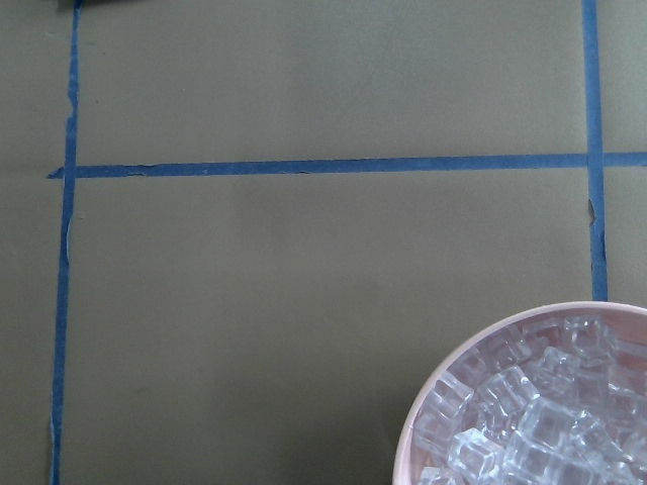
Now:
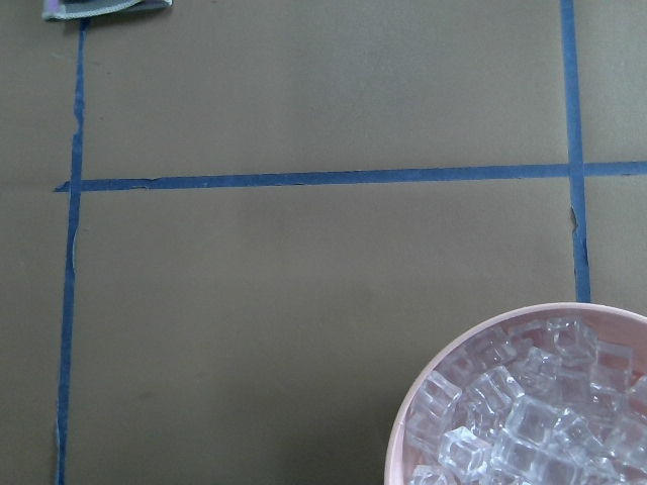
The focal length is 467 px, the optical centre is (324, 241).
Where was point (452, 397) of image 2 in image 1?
[463, 398]
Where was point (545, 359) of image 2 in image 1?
[562, 360]
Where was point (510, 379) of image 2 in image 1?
[524, 379]
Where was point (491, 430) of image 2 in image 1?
[503, 432]
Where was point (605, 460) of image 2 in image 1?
[622, 465]
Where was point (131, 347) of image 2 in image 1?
[128, 340]
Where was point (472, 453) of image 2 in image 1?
[484, 457]
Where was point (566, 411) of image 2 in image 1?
[583, 414]
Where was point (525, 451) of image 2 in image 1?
[539, 455]
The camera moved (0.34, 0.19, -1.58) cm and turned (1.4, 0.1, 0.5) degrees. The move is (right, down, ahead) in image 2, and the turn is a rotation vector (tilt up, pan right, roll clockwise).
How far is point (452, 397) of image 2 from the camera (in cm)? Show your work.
Same point in image 1: (463, 398)
Lens distortion: small
Corrected for the turn = (463, 398) rotated by (-1.4, -0.1, -0.5) degrees = (465, 409)
Parallax in x = 465 - 452 = 13 px
Pixels from centre = 465 - 324 = 141 px
Depth = (focal length * move right - pixels from centre * move ahead) / parallax = (467 * 0.34 - 141 * (-1.58)) / 13 = (158.78 - (-222.78)) / 13 = 381.56 / 13 = 29.4 cm
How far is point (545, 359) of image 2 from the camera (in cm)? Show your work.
Same point in image 1: (562, 360)
Lens distortion: small
Corrected for the turn = (562, 360) rotated by (-1.4, -0.1, -0.5) degrees = (564, 370)
Parallax in x = 564 - 545 = 19 px
Pixels from centre = 564 - 324 = 240 px
Depth = (focal length * move right - pixels from centre * move ahead) / parallax = (467 * 0.34 - 240 * (-1.58)) / 19 = (158.78 - (-379.2)) / 19 = 537.98 / 19 = 28.3 cm
